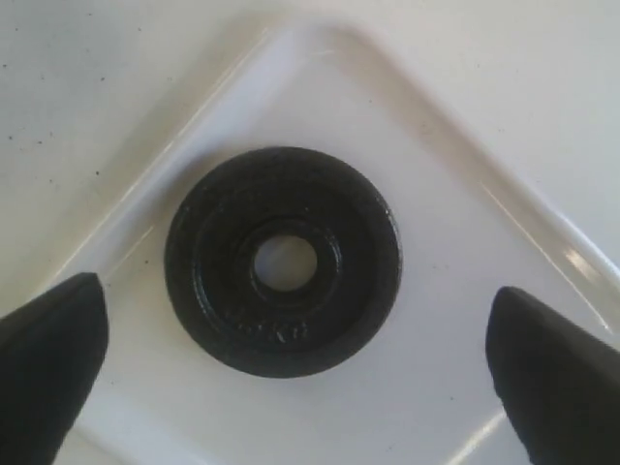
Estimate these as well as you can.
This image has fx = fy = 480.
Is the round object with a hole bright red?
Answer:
No, the round object with a hole is black.
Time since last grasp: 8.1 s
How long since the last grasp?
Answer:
8.1 seconds
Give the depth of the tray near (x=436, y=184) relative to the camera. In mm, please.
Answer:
186 mm
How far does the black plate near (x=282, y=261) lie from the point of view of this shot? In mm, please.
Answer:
179 mm
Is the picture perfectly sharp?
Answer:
No, the picture is somewhat soft and the gripper's fingers are blurry.
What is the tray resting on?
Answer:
It rests on a pale surface with small dark specks.
